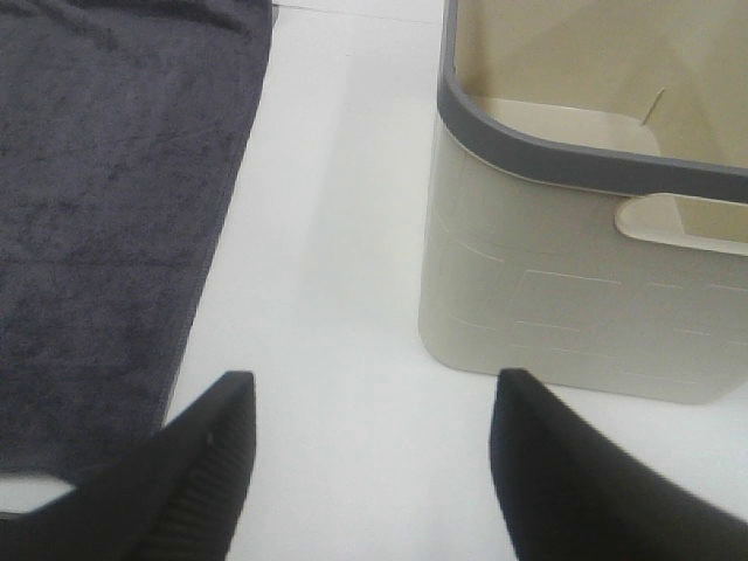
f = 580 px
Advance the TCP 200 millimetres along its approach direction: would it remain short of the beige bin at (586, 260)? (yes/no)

no

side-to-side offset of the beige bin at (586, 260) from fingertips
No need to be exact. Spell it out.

one hundred six millimetres to the right

